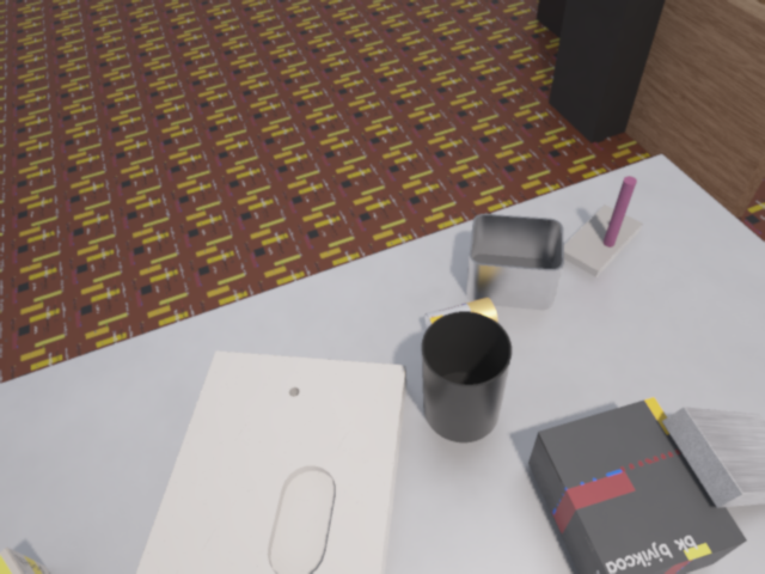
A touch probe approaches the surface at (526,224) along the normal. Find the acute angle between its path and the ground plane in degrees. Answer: 1
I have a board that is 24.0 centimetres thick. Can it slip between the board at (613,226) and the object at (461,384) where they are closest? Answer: Nope
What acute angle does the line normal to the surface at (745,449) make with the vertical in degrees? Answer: 36
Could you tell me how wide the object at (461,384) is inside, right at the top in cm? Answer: 5.2
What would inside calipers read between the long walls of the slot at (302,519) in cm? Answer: 3.4
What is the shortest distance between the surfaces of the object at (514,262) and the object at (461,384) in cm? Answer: 6.6
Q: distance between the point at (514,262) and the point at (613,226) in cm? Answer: 8.3
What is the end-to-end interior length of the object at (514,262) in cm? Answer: 6.7
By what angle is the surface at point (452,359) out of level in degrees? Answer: 90
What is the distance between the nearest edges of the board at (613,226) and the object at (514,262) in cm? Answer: 1.0
